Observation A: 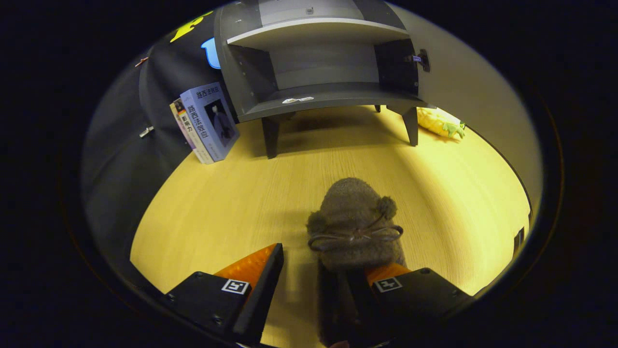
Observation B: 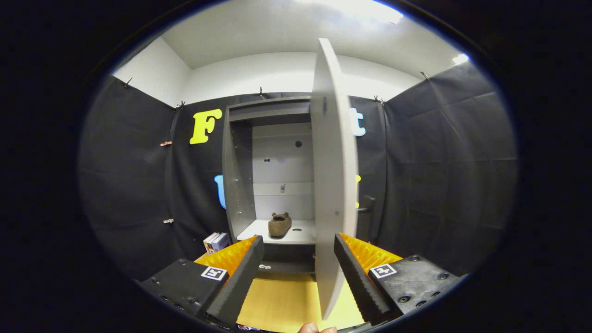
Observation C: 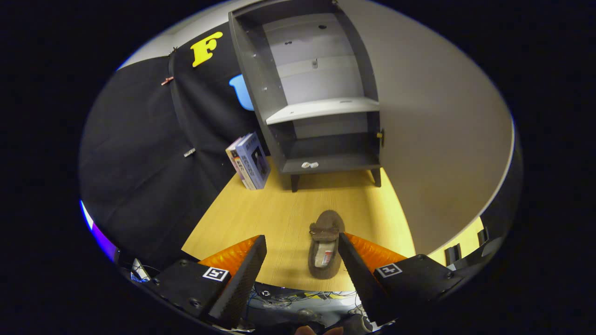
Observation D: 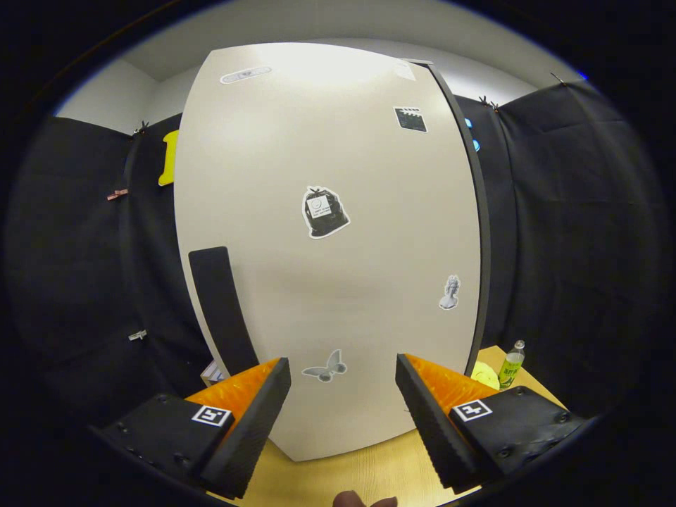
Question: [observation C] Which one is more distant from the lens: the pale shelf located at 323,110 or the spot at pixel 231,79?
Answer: The spot at pixel 231,79

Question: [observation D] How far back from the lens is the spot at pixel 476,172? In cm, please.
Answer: 26.7 centimeters

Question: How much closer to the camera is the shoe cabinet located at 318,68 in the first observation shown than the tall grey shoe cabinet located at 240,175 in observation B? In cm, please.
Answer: 25.8 centimeters

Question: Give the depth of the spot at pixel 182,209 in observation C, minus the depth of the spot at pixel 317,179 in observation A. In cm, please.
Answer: 54.2 centimeters

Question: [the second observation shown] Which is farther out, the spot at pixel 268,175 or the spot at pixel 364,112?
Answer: The spot at pixel 364,112

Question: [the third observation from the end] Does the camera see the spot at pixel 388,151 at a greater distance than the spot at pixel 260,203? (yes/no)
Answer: Yes

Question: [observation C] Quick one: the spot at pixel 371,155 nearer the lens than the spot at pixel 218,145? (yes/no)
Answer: Yes

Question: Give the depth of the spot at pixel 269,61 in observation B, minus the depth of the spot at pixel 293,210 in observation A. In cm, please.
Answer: 84.8 centimeters

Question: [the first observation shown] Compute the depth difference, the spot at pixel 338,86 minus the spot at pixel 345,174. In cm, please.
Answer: 8.3 centimeters

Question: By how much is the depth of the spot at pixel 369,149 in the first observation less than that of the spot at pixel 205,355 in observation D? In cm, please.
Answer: 47.5 centimeters

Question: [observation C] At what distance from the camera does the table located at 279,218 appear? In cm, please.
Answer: 52.1 centimeters

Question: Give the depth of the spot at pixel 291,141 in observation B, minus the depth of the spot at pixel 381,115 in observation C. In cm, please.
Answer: 47.2 centimeters

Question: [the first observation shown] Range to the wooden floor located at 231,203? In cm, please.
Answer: 26.7 centimeters

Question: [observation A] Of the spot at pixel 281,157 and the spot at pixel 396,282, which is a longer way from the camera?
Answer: The spot at pixel 281,157

